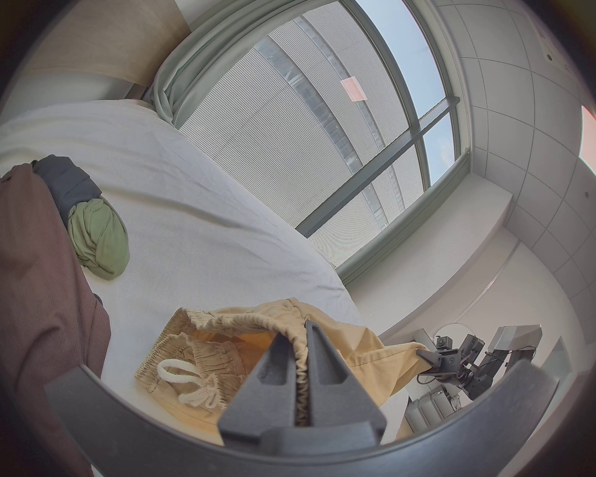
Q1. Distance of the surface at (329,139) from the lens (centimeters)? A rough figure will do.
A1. 115 centimeters

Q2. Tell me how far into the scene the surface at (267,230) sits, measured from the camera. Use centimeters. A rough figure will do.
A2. 81 centimeters

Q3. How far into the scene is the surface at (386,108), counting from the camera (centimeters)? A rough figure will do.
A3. 108 centimeters

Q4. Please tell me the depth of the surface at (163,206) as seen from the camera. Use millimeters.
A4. 320 millimeters

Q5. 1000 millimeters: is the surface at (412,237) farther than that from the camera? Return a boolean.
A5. True

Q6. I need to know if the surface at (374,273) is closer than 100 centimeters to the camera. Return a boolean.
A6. False

